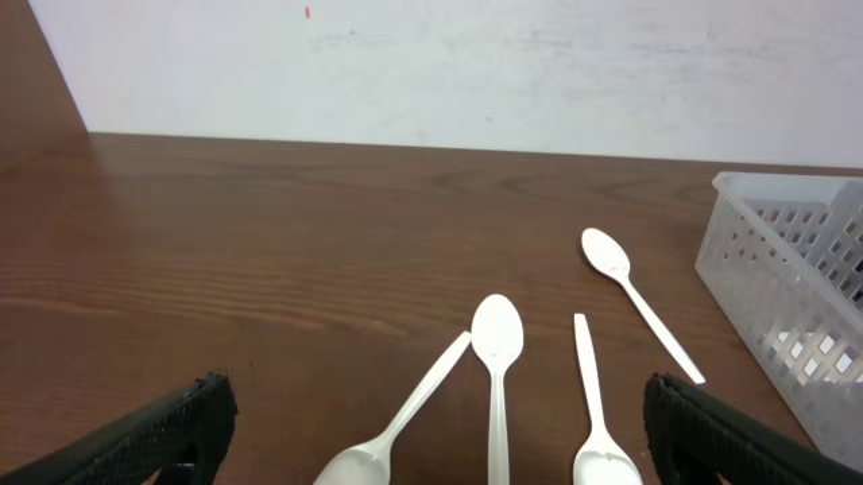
The white spoon at [603, 251] or the grey container at [780, 256]: which one is nearer the fingertips?
Answer:
The grey container
